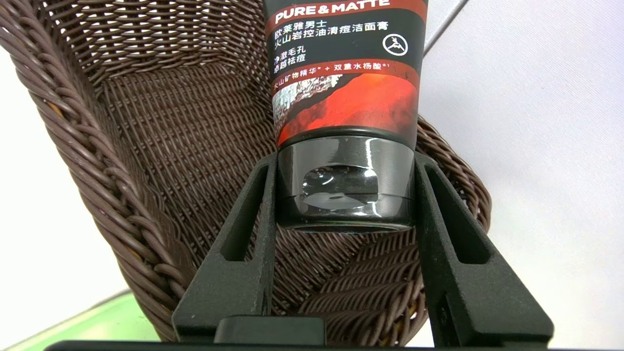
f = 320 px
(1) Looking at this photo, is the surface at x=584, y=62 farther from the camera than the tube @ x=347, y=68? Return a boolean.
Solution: true
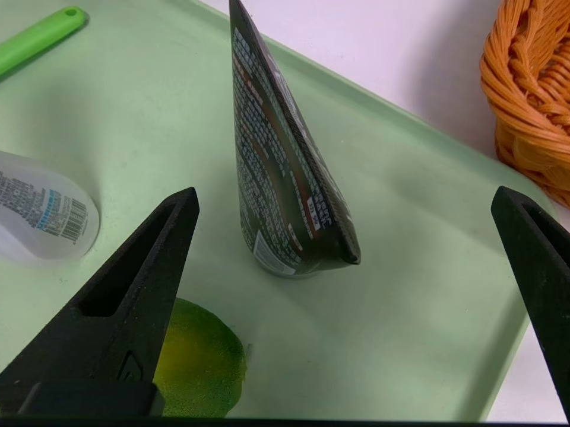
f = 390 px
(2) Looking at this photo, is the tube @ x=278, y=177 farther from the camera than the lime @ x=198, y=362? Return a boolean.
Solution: false
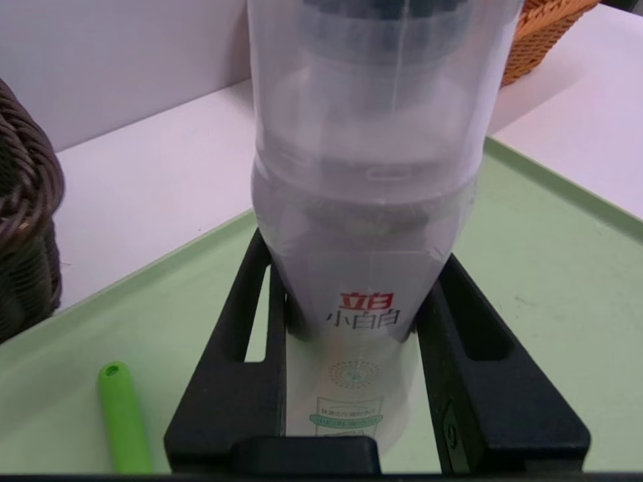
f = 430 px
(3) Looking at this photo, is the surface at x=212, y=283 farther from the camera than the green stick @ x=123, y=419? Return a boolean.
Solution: true
